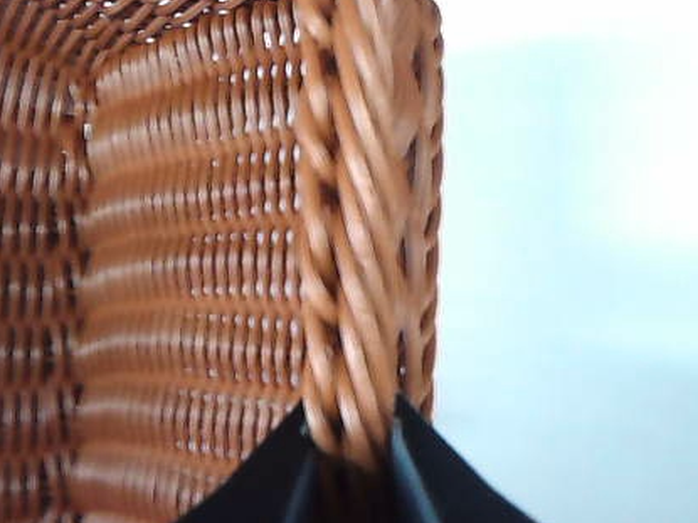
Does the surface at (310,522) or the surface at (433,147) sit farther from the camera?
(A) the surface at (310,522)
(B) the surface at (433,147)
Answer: (B) the surface at (433,147)
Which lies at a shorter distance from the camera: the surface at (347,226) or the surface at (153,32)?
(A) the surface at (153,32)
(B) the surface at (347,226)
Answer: (B) the surface at (347,226)
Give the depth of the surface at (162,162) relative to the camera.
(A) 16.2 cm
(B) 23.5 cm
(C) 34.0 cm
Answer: (B) 23.5 cm
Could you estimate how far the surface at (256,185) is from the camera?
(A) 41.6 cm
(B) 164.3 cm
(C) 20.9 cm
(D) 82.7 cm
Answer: (C) 20.9 cm
